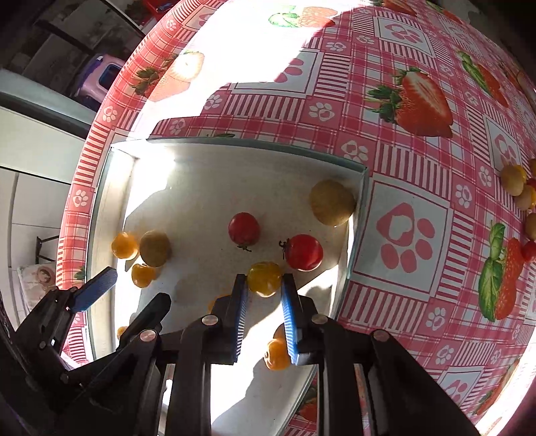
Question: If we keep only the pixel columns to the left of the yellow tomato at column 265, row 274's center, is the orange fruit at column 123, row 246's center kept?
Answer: Yes.

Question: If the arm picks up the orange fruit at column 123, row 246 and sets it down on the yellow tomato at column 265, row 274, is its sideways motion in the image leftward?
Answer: No.

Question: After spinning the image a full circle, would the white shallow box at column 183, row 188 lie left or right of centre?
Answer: Left.

